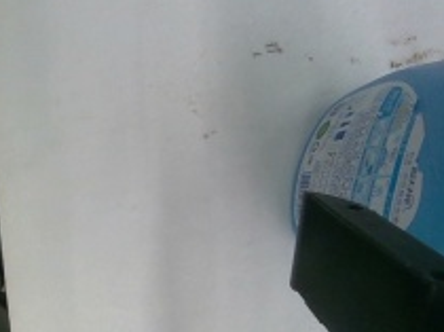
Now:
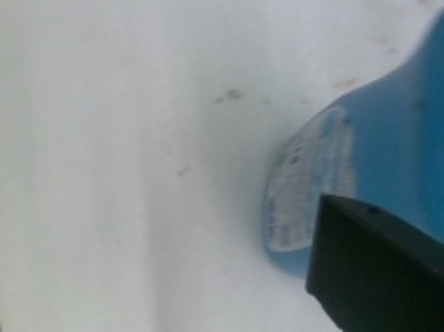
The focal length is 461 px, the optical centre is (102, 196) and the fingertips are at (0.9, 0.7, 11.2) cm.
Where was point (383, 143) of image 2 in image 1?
out of view
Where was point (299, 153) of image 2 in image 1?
[346, 128]
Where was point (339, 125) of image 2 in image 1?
[404, 110]
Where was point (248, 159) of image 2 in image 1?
[283, 124]
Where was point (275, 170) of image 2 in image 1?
[314, 140]
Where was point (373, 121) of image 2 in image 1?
out of view
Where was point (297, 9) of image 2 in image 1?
out of view
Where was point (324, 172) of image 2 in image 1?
[380, 163]
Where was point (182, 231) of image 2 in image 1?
[204, 201]
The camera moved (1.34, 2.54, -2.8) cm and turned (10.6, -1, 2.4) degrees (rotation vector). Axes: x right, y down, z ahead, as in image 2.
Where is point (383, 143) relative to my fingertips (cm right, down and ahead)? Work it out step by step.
In image 1: out of view, so can't triangulate
Estimated depth ≈ 15.5 cm
Right of the camera = (x − centre x) × depth ÷ focal length = (383 − 102) × 15.5 ÷ 461 = 9.4 cm
Down from the camera = (y − centre y) × depth ÷ focal length = (143 − 196) × 15.5 ÷ 461 = -1.8 cm
From the fingertips = (right, down, depth) − fingertips = (9.4, -1.8, 15.5) − (0.9, 0.7, 11.2) = (8.5, -2.5, 4.3) cm
Is that point where the fingertips would close? no
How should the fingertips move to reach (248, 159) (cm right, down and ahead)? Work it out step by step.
In image 1: (283, 124)
Lens distortion: small
Without the rotation = (283, 124) rotated by (-10.6, 1, -2.4) degrees = (289, 202)
Shift in y = 202 − 159 = 43 px
Pixels from centre = 202 − 196 = 6 px
Depth = (focal length × move down − pixels from centre × move ahead) ÷ shift = (461 × 2.54 − 6 × (-2.8)) ÷ 43 = (1170.94 − (-16.8)) ÷ 43 = 1187.74 ÷ 43 = 27.6 cm
Right of the camera = (x − centre x) × depth ÷ focal length = (248 − 102) × 27.6 ÷ 461 = 8.7 cm
Down from the camera = (y − centre y) × depth ÷ focal length = (159 − 196) × 27.6 ÷ 461 = -2.2 cm
From the fingertips = (right, down, depth) − fingertips = (8.7, -2.2, 27.6) − (0.9, 0.7, 11.2) = (7.8, -2.9, 16.4) cm
Is that point where the fingertips would close? no
